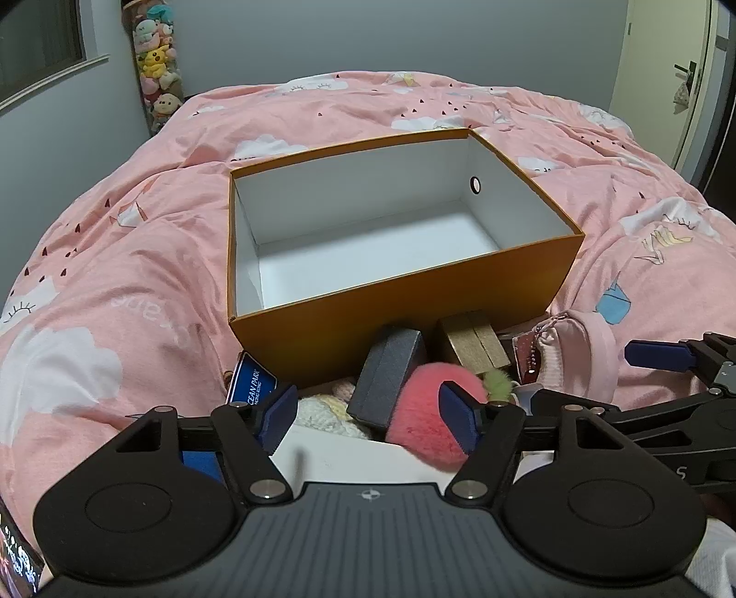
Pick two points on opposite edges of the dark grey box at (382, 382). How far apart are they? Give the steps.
Real size ≈ 7.9 cm
Opposite edges: (360, 425), (411, 329)
Size in the image = sqrt((411 - 360)^2 + (425 - 329)^2) = 109 px
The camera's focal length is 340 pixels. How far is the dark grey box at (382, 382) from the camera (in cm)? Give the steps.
Depth = focal length * real size / size in the image = 340 * 7.9 / 109 = 24.6 cm
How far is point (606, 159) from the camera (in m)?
0.627
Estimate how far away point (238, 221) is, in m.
0.332
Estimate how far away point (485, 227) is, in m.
0.419
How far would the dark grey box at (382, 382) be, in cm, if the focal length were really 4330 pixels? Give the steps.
Depth = focal length * real size / size in the image = 4330 * 7.9 / 109 = 313.8 cm
